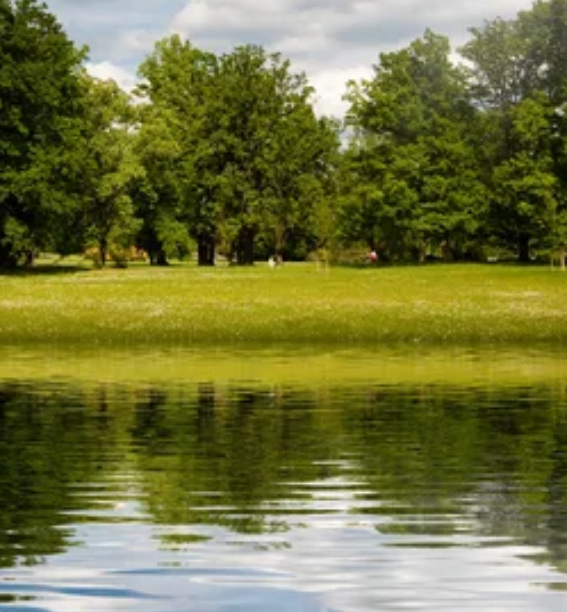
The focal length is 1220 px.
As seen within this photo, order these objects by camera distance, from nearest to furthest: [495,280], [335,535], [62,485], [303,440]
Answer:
1. [335,535]
2. [62,485]
3. [303,440]
4. [495,280]

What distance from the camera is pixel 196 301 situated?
51818 millimetres

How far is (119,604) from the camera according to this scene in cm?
814

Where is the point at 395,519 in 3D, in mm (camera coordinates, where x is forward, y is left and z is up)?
(11756, -1013, -1963)

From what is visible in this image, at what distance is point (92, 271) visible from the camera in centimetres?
7476

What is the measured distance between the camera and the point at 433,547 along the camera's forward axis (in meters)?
10.4

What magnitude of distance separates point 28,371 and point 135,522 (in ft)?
71.1

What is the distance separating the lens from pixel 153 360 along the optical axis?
37453 millimetres

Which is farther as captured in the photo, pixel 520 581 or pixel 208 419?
pixel 208 419

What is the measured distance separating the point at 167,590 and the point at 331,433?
10.7 m

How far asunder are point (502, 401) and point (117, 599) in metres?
17.6

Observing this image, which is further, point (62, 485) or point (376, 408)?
point (376, 408)

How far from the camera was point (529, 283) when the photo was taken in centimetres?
6350

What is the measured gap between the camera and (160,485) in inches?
544

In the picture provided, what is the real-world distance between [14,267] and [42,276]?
10.4m

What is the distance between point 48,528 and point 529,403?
15.2 m

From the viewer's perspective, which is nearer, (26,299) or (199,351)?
(199,351)

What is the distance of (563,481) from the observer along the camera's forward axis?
47.3 ft

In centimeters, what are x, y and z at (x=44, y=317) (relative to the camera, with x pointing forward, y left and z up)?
(4757, 938, -47)

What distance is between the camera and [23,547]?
10066 millimetres

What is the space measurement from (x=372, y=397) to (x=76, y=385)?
7.05 meters

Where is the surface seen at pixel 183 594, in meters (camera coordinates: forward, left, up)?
(8.43, 0.69, -1.93)

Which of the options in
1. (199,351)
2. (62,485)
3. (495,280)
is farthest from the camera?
(495,280)
